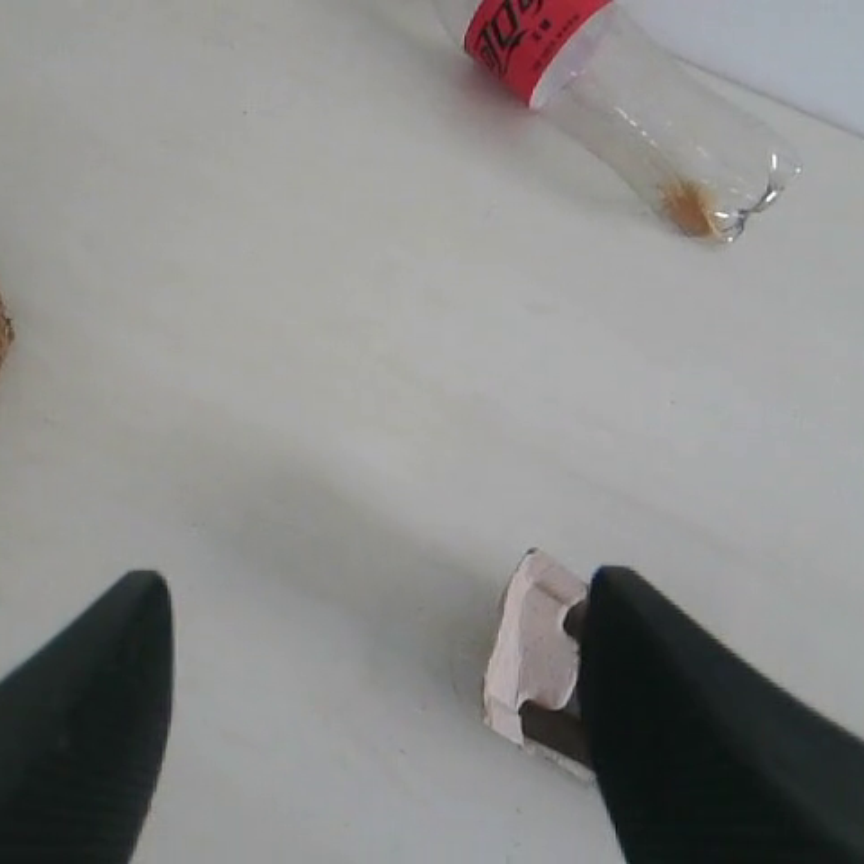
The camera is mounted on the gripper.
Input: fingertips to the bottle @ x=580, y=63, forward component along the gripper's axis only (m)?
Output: roughly 0.406 meters
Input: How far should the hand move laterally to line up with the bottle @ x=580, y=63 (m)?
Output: 0.109 meters right
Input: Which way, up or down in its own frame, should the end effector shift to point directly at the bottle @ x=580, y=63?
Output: up
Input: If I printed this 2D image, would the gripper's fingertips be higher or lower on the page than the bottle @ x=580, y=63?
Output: lower
